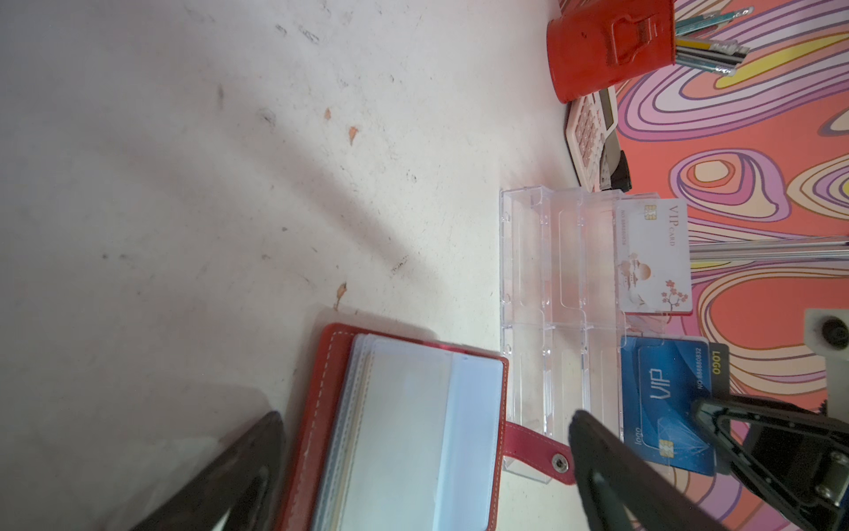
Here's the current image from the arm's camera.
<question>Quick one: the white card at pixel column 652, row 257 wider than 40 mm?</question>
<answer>yes</answer>
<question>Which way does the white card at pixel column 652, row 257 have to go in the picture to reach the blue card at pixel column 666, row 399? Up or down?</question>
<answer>down</answer>
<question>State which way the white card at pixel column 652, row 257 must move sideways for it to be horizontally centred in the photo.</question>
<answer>left</answer>
